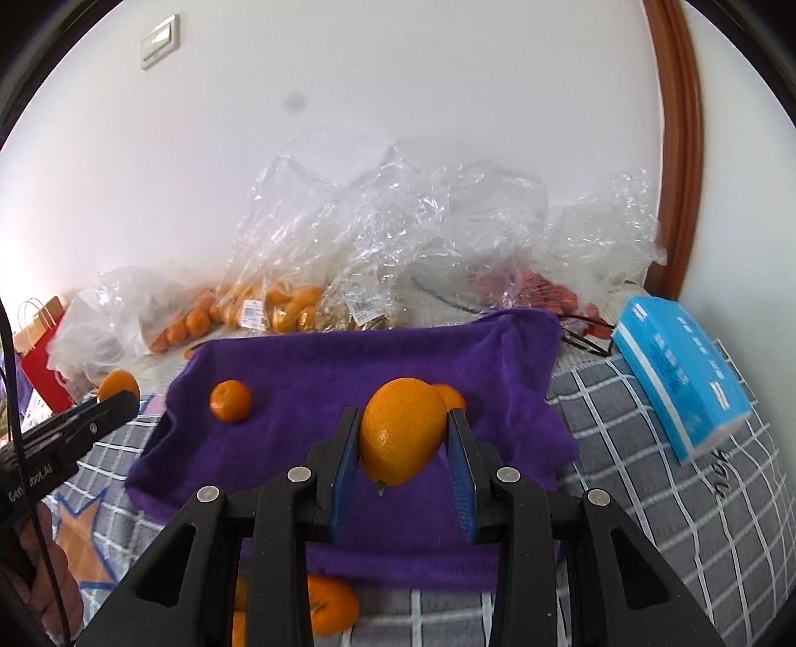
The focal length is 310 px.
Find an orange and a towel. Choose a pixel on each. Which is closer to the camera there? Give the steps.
Orange: pixel (404, 418), depth ≈ 10.2 cm
Towel: pixel (402, 538), depth ≈ 16.5 cm
Depths: 10.2 < 16.5
Answer: orange
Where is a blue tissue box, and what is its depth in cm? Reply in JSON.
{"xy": [656, 331], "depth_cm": 19.7}
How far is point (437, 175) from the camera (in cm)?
19.0
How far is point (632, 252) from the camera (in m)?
0.293
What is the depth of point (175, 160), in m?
0.315
